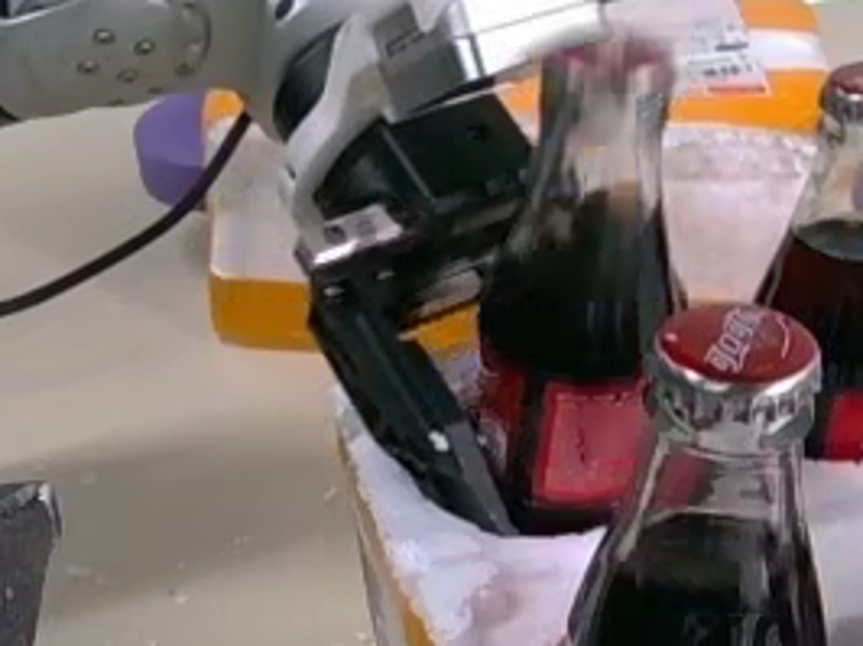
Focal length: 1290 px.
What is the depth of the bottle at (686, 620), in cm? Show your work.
Physical size ≈ 4.6 cm
Edge pixels: (570, 627), (823, 613)
Size in the image = √((823 - 570)² + (627 - 613)²) = 253 px
Depth = focal length · physical size / size in the image = 1290 · 4.6 / 253 = 23.5 cm
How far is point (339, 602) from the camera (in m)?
0.416
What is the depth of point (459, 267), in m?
0.324
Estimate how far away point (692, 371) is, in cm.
20.6
